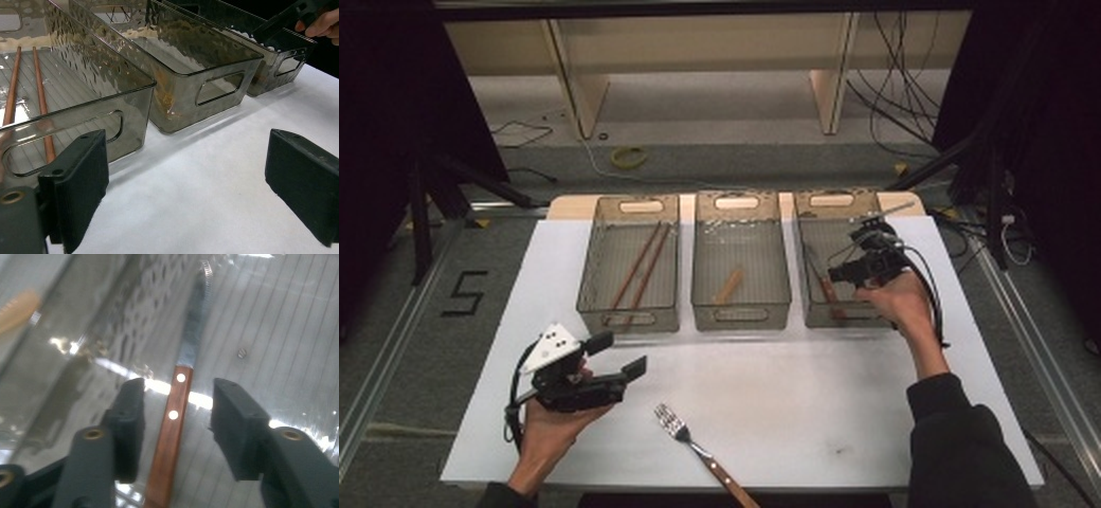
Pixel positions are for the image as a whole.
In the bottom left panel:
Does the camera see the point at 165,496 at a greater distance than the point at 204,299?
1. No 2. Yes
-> 1
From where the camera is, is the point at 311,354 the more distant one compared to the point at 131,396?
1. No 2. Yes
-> 2
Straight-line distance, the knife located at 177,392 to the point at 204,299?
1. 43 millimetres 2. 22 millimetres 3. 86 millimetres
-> 3
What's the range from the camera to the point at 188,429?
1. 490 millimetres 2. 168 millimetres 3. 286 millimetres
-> 2
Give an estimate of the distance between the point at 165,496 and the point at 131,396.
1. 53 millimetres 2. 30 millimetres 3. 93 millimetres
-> 3
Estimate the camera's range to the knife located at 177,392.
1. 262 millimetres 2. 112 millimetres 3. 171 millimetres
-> 3
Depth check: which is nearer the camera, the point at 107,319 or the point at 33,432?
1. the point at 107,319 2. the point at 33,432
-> 2
